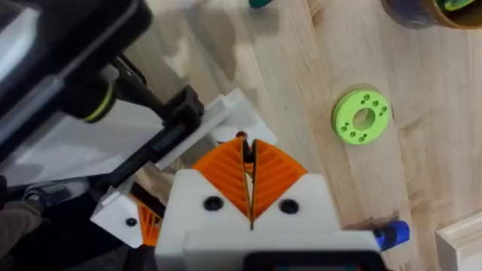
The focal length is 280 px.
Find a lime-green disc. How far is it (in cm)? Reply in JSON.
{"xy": [360, 117], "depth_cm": 44.1}
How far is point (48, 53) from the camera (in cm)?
9.5
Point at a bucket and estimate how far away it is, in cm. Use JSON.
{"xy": [416, 13], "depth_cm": 34.4}
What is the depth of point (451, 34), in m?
0.417
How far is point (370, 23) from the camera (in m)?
0.393
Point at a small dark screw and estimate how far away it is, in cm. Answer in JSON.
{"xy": [288, 204], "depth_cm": 10.7}
